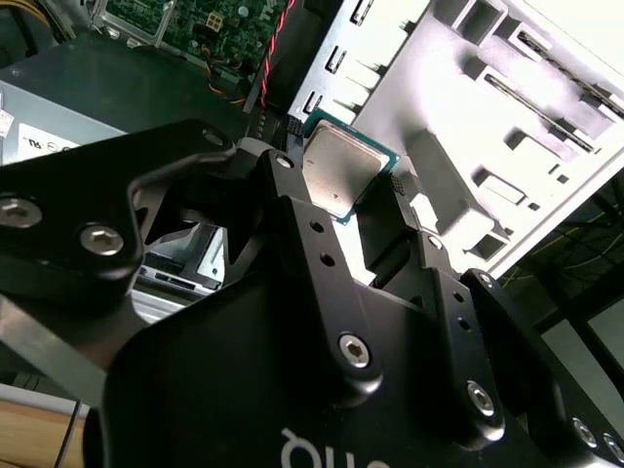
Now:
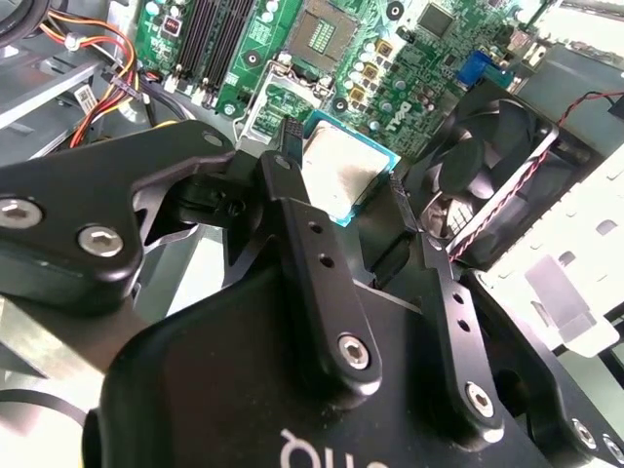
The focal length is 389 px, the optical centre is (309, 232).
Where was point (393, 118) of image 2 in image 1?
[264, 5]
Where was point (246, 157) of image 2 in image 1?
on the gripper
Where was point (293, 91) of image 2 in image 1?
out of view
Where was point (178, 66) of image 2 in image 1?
out of view
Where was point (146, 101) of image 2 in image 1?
out of view
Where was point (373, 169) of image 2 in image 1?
moved
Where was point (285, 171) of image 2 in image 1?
on the gripper
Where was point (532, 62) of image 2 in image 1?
out of view
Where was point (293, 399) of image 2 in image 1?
on the gripper
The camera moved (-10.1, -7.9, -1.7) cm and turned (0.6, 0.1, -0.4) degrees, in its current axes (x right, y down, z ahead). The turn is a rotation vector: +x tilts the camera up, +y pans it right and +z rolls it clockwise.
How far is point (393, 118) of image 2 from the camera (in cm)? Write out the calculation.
Match in image 1: (264, 5)
Lens distortion: small
Without the rotation = (264, 5) rotated by (-0.6, -0.1, 0.4) degrees = (265, 10)
Shift in x = 265 - 393 = -128 px
Pixels from centre = 265 - 309 = -44 px
Depth = (focal length * move right - pixels from centre * move ahead) / shift = (389 * (-10.1) - (-44) * (-1.7)) / (-128) = (-3928.9 - 74.8) / (-128) = -4003.7 / (-128) = 31.3 cm
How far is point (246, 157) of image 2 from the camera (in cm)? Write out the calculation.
Match in image 1: it moves with the camera, so can't triangulate
Depth by eye ≈ 12.1 cm
